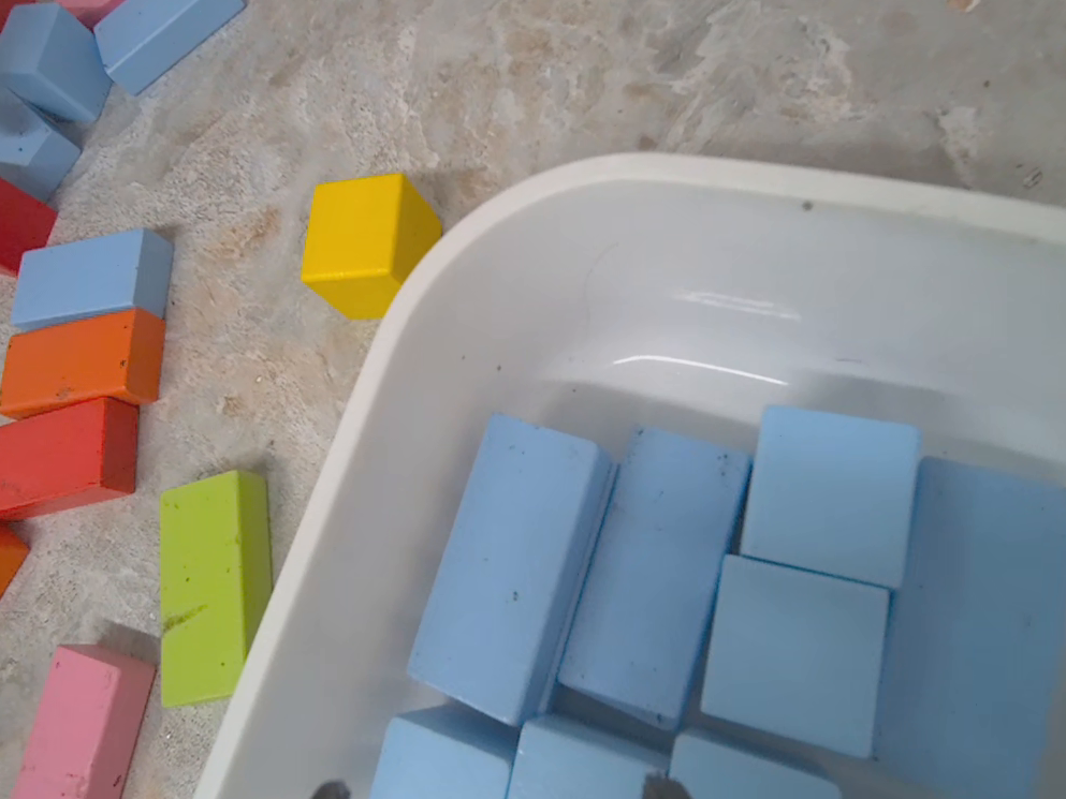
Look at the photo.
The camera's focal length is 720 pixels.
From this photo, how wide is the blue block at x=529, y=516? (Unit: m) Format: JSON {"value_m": 0.032}
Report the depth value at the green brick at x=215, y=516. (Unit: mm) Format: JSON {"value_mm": 221}
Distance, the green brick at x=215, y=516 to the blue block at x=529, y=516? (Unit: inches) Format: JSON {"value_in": 4.3}
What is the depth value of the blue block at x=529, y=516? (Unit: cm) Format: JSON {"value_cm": 16.6}
